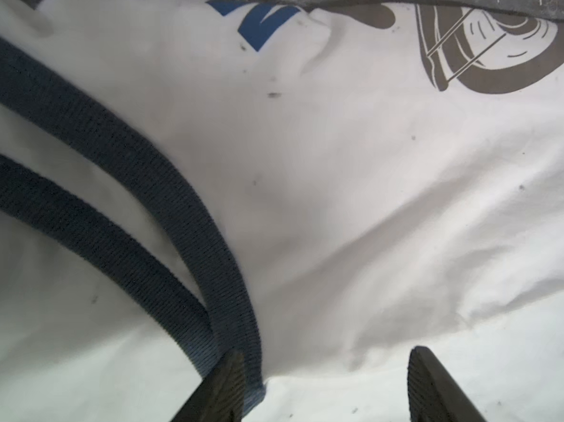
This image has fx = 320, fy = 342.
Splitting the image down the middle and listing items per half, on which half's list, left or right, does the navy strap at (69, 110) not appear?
right
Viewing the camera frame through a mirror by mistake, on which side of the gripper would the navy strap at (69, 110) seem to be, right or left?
right
